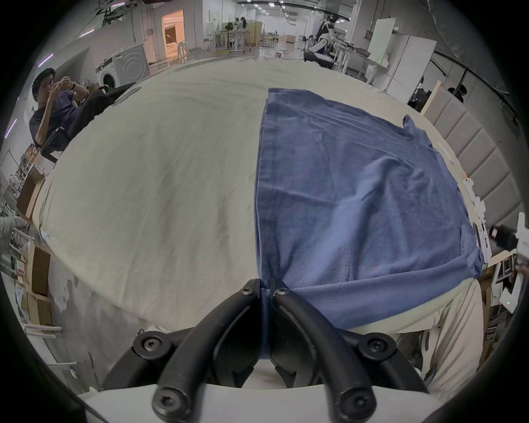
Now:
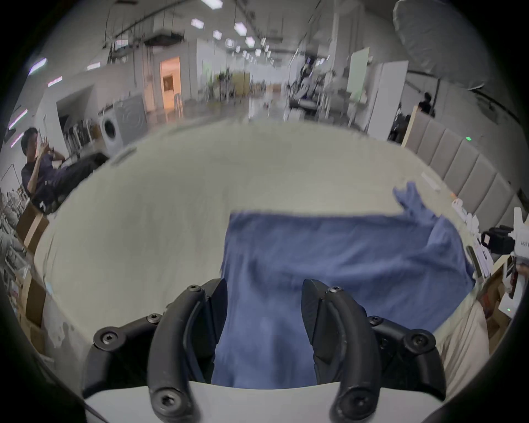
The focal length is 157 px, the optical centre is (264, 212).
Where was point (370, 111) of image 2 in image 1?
[390, 76]
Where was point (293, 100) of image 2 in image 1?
[308, 53]
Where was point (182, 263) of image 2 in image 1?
[191, 166]
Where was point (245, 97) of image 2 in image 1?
[255, 46]
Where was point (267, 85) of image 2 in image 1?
[280, 36]
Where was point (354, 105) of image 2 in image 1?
[374, 67]
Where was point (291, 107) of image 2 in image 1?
[305, 60]
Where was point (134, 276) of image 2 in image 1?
[133, 187]
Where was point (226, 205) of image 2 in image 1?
[243, 116]
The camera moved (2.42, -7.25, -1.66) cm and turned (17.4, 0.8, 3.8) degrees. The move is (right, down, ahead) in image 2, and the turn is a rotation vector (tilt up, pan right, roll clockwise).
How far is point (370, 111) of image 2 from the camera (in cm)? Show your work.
In image 1: (390, 76)
Lens distortion: too large to triangulate
Depth ≈ 248.4 cm
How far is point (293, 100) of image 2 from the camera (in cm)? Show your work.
In image 1: (308, 53)
Lens distortion: too large to triangulate
Depth ≈ 324.3 cm
